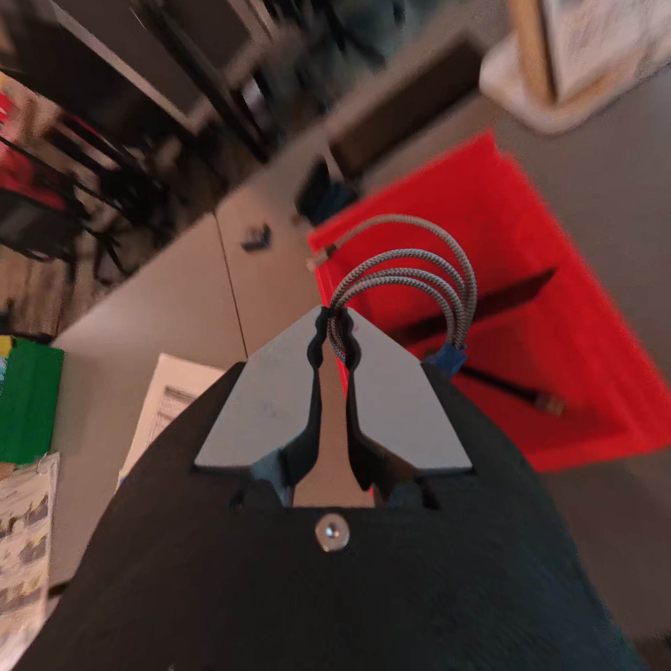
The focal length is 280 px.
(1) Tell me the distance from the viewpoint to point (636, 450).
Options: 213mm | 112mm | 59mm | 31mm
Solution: 213mm
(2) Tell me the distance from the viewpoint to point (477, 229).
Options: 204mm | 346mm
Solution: 346mm
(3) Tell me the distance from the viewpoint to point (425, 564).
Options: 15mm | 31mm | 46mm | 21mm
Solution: 46mm
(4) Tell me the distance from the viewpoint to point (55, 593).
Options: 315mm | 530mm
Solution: 530mm
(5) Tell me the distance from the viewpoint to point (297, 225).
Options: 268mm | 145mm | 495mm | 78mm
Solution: 495mm
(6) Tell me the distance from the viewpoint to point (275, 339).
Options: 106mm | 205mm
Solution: 106mm
